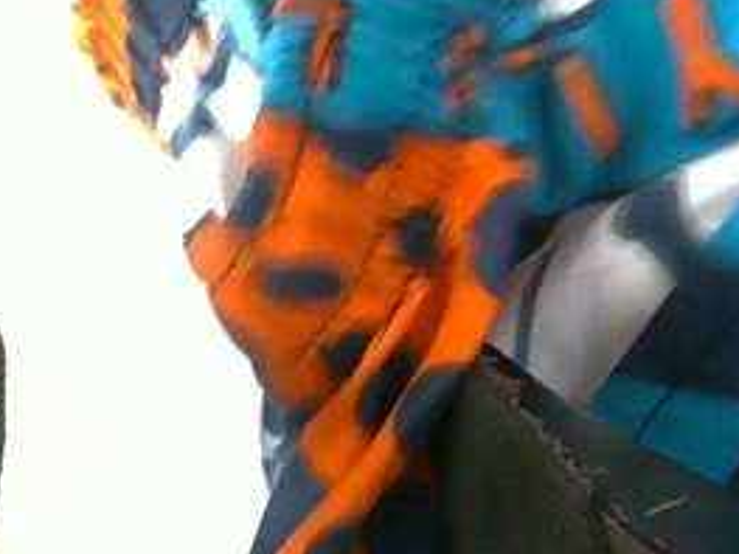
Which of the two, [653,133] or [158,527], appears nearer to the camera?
[653,133]

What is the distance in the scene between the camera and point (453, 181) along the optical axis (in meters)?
0.14

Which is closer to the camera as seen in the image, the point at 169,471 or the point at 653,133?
the point at 653,133

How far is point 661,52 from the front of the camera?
0.14m

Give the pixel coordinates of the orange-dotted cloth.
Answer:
(361, 319)

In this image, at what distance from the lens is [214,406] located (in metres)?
0.20

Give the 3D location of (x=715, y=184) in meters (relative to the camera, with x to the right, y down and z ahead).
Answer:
(0.043, -0.012, 0.146)

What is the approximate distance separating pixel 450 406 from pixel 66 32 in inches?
5.59

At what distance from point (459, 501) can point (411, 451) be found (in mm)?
20

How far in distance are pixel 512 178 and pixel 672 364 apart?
0.104ft

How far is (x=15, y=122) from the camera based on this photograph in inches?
9.60

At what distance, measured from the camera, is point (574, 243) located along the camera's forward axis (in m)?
0.16

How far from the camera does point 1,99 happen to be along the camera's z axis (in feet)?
0.81

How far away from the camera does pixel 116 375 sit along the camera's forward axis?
21.8 centimetres

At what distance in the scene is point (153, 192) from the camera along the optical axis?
0.21m

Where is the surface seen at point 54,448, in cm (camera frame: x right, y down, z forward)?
(-6.7, 3.6, 22.7)
